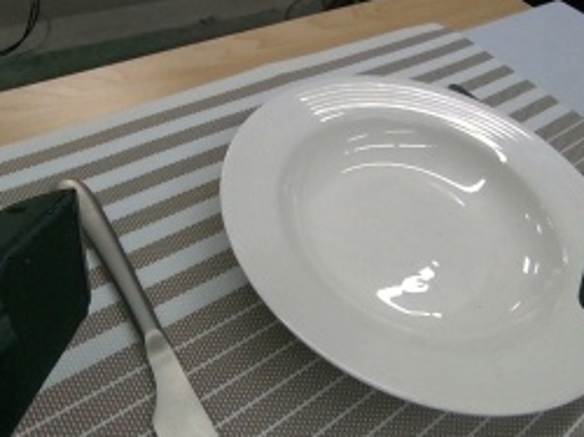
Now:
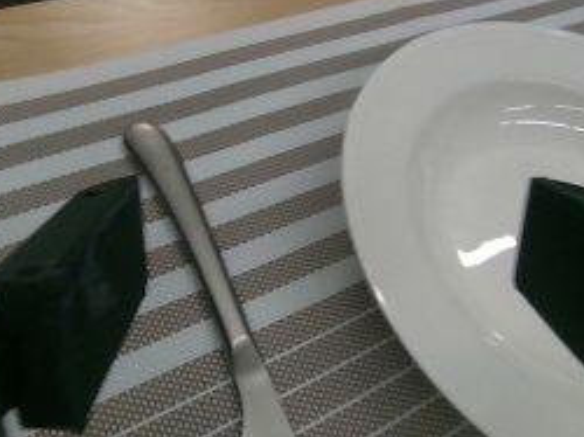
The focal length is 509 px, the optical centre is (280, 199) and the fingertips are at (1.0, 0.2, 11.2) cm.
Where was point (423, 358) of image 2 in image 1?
[302, 333]
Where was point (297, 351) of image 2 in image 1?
[201, 338]
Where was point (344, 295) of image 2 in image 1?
[237, 293]
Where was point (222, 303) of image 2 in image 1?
[137, 308]
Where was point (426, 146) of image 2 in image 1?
[290, 173]
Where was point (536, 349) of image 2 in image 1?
[392, 314]
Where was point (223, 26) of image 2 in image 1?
[133, 102]
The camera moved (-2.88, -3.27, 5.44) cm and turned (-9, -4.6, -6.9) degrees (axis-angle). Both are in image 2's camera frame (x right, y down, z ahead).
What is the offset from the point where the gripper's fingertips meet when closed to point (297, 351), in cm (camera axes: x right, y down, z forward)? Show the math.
Same point in image 1: (201, 338)
Lens distortion: small
With the camera's turn undone = (201, 338) rotated by (9, 4.6, 6.9) degrees = (233, 247)
Disparity in y = 247 - 351 = -104 px
Pixels from centre = 247 - 199 = 48 px
Depth = (focal length * move down - pixels from centre * move ahead) / disparity = (509 * (-3.27) - 48 * 5.44) / (-104) = (-1664.43 - 261.12) / (-104) = -1925.55 / (-104) = 18.5 cm
Right of the camera = (x - centre x) * depth / focal length = (297 - 280) * 18.5 / 509 = 0.6 cm
Down from the camera = (y - centre y) * depth / focal length = (351 - 199) * 18.5 / 509 = 5.5 cm
Offset = (right, down, depth) - fingertips = (0.6, 5.5, 18.5) - (1.0, 0.2, 11.2) = (-0.4, 5.3, 7.3) cm
If I closed now, would that point be between the fingertips? no
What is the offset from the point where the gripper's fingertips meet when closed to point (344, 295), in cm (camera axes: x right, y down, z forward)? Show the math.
Same point in image 1: (237, 293)
Lens distortion: small
With the camera's turn undone = (237, 293) rotated by (9, 4.6, 6.9) degrees = (272, 209)
Disparity in y = 209 - 295 = -86 px
Pixels from centre = 209 - 199 = 10 px
Depth = (focal length * move down - pixels from centre * move ahead) / disparity = (509 * (-3.27) - 10 * 5.44) / (-86) = (-1664.43 - 54.4) / (-86) = -1718.83 / (-86) = 20.0 cm
Right of the camera = (x - centre x) * depth / focal length = (344 - 280) * 20.0 / 509 = 2.5 cm
Down from the camera = (y - centre y) * depth / focal length = (295 - 199) * 20.0 / 509 = 3.8 cm
Offset = (right, down, depth) - fingertips = (2.5, 3.8, 20.0) - (1.0, 0.2, 11.2) = (1.5, 3.6, 8.8) cm
If I closed now, would that point be between the fingertips? no
